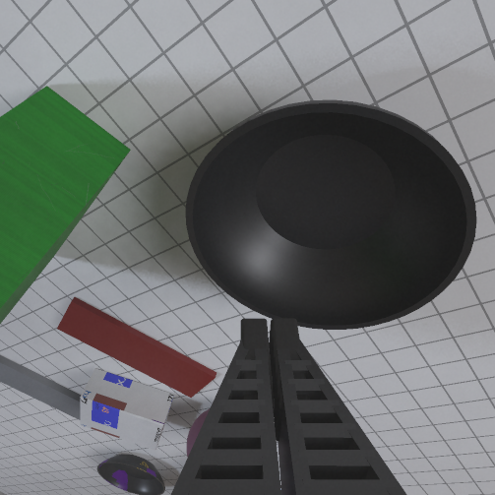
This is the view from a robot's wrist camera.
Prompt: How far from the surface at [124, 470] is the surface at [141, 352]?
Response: around 18.2 centimetres

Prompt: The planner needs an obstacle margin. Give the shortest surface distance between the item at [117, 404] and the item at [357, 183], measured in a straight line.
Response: around 13.3 centimetres

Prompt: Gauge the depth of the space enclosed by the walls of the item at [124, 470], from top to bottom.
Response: around 0.9 centimetres

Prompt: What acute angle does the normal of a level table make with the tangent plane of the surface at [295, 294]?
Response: around 33°

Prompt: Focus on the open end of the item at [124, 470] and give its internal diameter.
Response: around 5.5 centimetres

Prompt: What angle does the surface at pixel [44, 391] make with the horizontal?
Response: around 1°

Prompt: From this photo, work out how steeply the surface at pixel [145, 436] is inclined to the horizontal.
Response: around 0°

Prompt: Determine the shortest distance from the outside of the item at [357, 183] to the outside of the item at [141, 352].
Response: around 9.2 centimetres

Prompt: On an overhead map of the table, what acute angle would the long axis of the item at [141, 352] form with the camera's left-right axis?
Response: around 32°

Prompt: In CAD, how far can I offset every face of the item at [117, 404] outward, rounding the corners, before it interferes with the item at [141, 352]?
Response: around 1.1 centimetres

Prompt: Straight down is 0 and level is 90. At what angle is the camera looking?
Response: around 42°

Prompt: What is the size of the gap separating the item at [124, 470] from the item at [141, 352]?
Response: around 11.2 centimetres

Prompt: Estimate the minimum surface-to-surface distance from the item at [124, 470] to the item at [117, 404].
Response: around 6.4 centimetres

